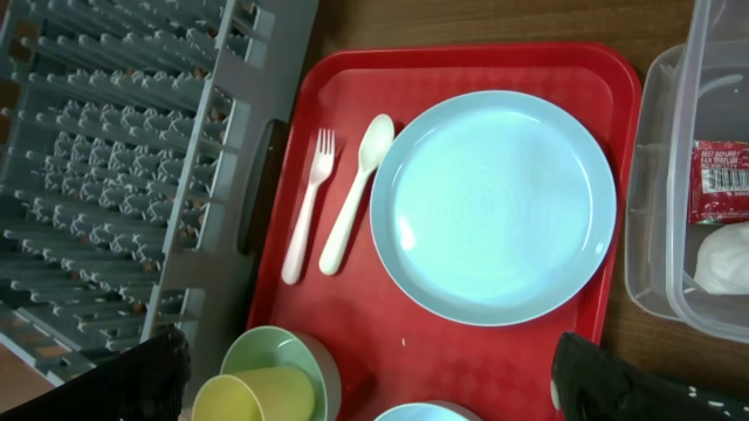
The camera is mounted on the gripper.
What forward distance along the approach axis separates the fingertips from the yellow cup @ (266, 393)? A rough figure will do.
Roughly 13 cm ahead of the tips.
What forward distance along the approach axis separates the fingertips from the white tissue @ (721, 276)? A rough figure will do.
Roughly 11 cm ahead of the tips.
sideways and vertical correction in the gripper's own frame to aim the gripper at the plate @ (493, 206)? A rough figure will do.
Aligning the claw with the plate @ (493, 206) in the end effector's frame takes 10 cm right and 5 cm down.
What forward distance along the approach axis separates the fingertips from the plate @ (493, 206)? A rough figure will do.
Roughly 21 cm ahead of the tips.
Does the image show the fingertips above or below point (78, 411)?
In the image, the fingertips are above point (78, 411).
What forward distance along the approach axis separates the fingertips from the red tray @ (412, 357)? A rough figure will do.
Roughly 17 cm ahead of the tips.
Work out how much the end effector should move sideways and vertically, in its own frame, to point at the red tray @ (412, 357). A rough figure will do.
To center the red tray @ (412, 357) on the tool axis, the gripper moves 3 cm right and 17 cm down.
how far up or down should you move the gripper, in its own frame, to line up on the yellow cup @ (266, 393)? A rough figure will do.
The gripper's vertical error to the yellow cup @ (266, 393), expressed in its own frame, is 18 cm down.
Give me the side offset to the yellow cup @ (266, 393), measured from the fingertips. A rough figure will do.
About 8 cm left, I think.
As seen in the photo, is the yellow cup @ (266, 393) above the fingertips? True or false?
False.
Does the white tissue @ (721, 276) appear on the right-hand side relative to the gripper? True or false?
True
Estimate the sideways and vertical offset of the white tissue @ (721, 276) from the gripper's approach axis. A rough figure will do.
Move the gripper 20 cm right and 6 cm down.
